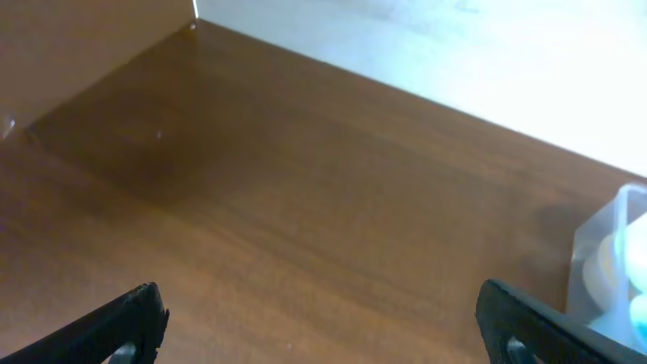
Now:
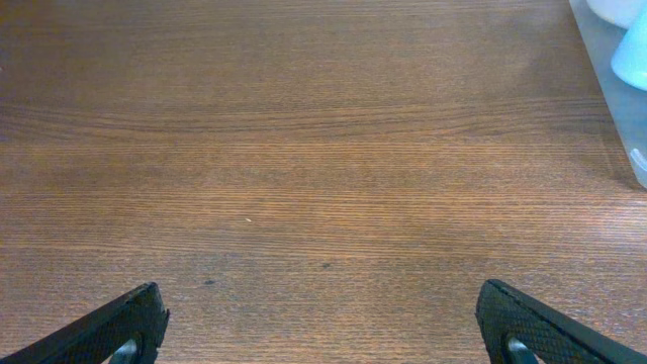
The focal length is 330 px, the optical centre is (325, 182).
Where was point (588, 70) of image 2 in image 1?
hidden
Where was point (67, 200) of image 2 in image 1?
[179, 274]
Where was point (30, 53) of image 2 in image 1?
[184, 130]
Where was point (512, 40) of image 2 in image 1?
[516, 278]
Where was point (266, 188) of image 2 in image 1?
[308, 327]
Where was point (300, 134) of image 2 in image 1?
[343, 293]
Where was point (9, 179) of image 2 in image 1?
[147, 238]
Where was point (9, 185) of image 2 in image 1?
[146, 243]
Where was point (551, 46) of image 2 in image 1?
[542, 296]
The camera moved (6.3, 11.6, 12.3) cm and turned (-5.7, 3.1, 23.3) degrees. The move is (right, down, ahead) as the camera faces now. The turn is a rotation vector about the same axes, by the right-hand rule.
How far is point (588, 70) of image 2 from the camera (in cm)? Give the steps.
In image 1: hidden, so can't triangulate
Depth by eye ≈ 28.6 cm
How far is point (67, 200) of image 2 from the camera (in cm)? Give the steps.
In image 1: (179, 274)
Lens distortion: small
Without the rotation = (179, 274) rotated by (5.7, -3.1, -23.3) degrees = (204, 295)
Shift in x = 204 - 67 = 137 px
Pixels from centre = 204 - 325 = -121 px
Depth = (focal length · move right - pixels from centre · move ahead) / shift = (330 · 6.3 - (-121) · 12.3) / 137 = (2079 - (-1488.3)) / 137 = 3567.3 / 137 = 26.0 cm
